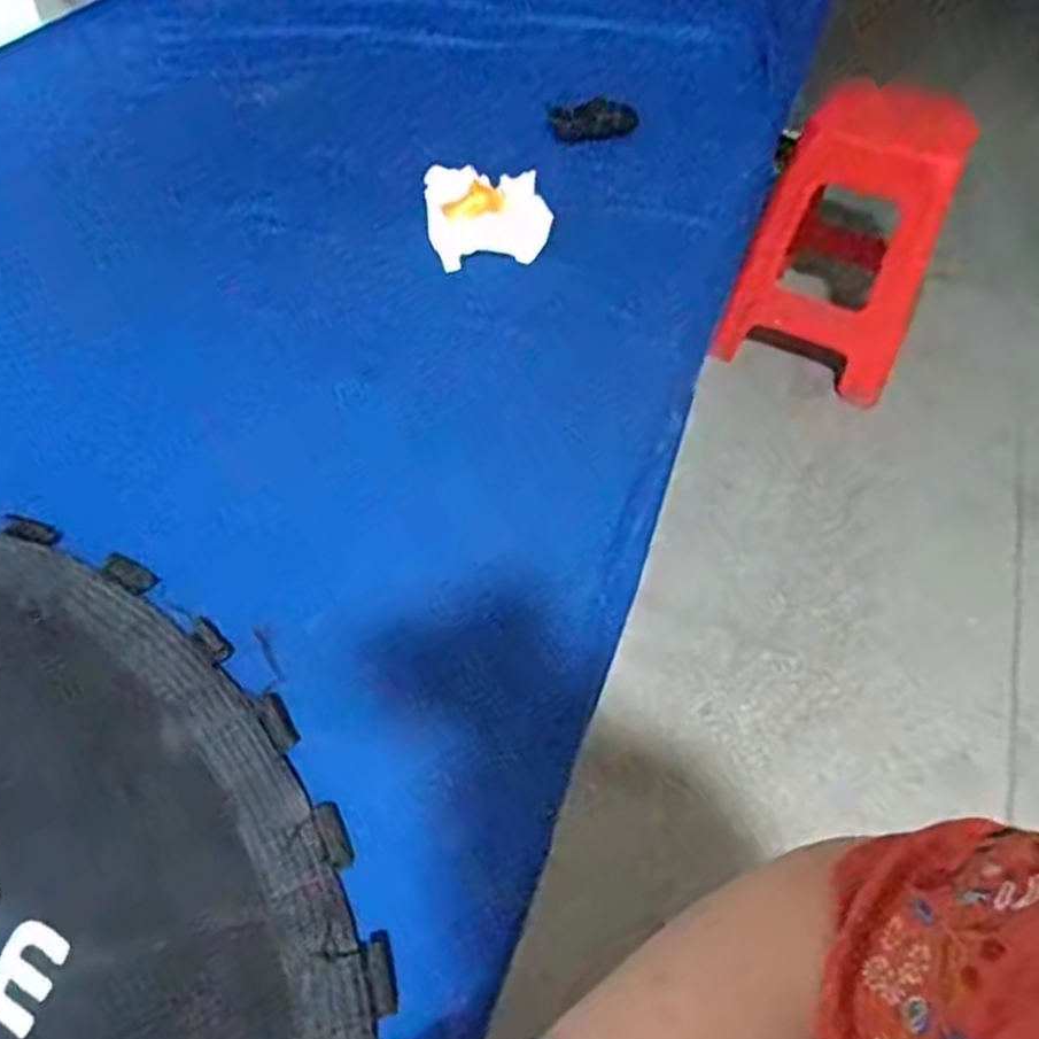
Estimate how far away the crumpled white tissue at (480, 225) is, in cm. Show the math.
Edges: (426, 219), (553, 219)
Real size ~ 12.9 cm
Size in the image = 553 - 426 = 127 px
Focal length ~ 880 px
Depth = focal length * real size / size in the image = 880 * 12.9 / 127 = 89.4 cm
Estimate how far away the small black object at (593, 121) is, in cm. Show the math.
Edges: (549, 129), (637, 111)
Real size ~ 10.5 cm
Size in the image = sqrt((637 - 549)**2 + (129 - 111)**2) = 90 px
Depth = focal length * real size / size in the image = 880 * 10.5 / 90 = 102.7 cm
